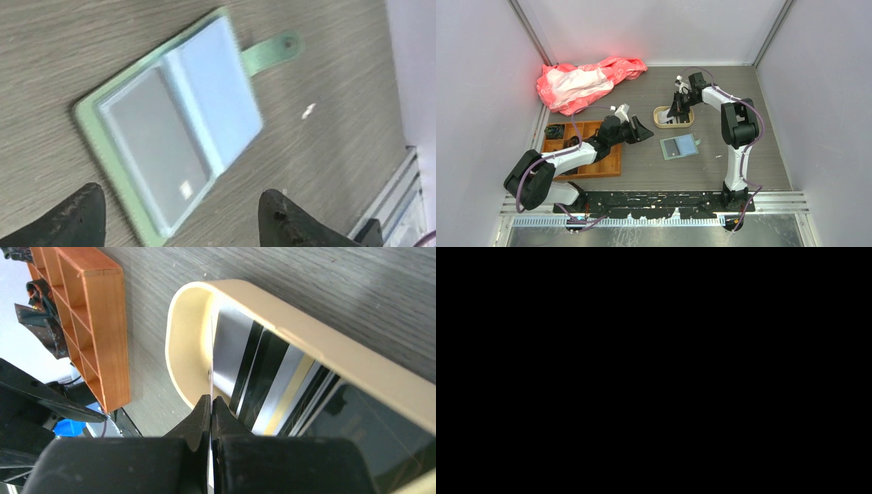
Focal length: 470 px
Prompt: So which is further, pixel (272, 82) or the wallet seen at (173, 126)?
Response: Pixel (272, 82).

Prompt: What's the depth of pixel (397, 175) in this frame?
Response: ~66.5 centimeters.

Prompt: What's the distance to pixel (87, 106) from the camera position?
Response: ~24.6 centimeters.

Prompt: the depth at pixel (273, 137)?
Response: ~40.7 centimeters.

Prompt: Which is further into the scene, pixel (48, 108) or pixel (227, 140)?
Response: Pixel (227, 140).

